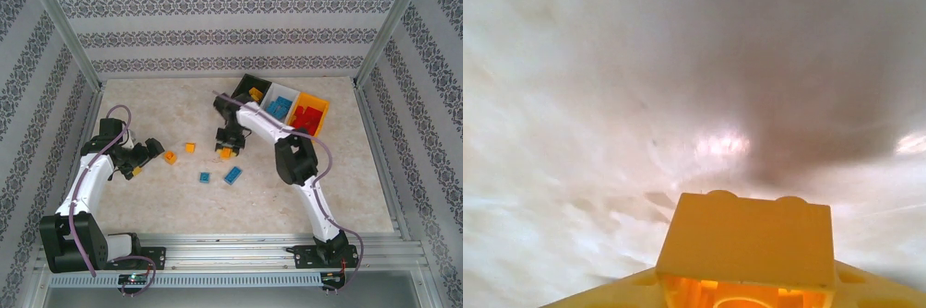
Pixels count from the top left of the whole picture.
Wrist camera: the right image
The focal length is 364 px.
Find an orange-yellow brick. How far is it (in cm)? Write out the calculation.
Location: (745, 242)
Edges: (658, 275), (834, 275)
Size in the image = 834 - 658 = 176 px
Real size: about 3.3 cm
Depth = focal length * real size / size in the image = 364 * 3.3 / 176 = 6.8 cm
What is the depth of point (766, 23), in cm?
8.7
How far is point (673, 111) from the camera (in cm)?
10.8
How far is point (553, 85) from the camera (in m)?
0.113
